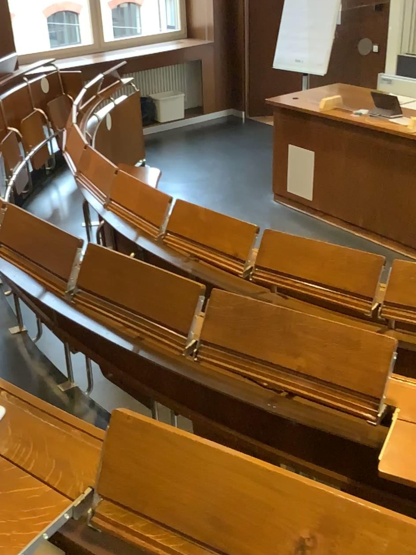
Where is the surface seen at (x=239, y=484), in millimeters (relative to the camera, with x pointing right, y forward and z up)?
(49, 1108, -327)

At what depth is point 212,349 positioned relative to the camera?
6.82 feet

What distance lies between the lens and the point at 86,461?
1355 millimetres

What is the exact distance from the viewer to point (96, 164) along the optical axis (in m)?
4.05

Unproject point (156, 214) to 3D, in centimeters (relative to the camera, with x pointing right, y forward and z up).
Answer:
(-25, 344, 31)

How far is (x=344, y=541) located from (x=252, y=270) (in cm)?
198

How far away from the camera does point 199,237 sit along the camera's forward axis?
10.4 ft

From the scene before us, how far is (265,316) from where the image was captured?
6.48 feet

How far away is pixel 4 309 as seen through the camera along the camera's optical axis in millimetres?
3969

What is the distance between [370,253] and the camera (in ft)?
8.94

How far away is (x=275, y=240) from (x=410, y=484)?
54.6 inches

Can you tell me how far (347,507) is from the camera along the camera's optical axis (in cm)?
103

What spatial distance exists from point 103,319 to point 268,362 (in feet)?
2.30

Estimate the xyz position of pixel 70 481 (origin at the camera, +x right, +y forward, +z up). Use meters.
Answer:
(-0.26, 1.32, -0.39)

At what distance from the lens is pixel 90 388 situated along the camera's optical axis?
333 cm
